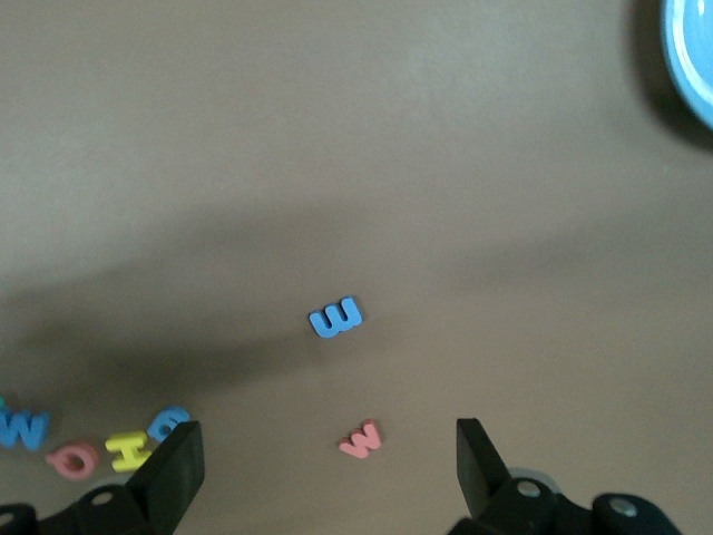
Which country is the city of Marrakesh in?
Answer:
Morocco
The spot at (674,39) and the spot at (662,239): which of them is farther from the lens?
Answer:
The spot at (662,239) sits farther back.
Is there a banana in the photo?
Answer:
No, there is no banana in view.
what's the real distance the spot at (105,69) to the blue E-like letter at (335,319)
Give it in m.
Answer:
0.237 m or so.
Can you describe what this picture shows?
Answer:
A plain grey-beige surface is seen from a robot gripper's camera, with small colorful letter-like pieces scattered on it, the gripper's dark fingers at the bottom and part of a light blue object in a corner.
Is the spot at (105,69) in excess of 0.1 m from the lens? Answer yes or no.
Answer:
Yes
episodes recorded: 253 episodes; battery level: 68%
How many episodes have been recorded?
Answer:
253 episodes
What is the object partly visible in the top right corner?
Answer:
It is a light blue, shiny object with a rounded edge, only partly in view.
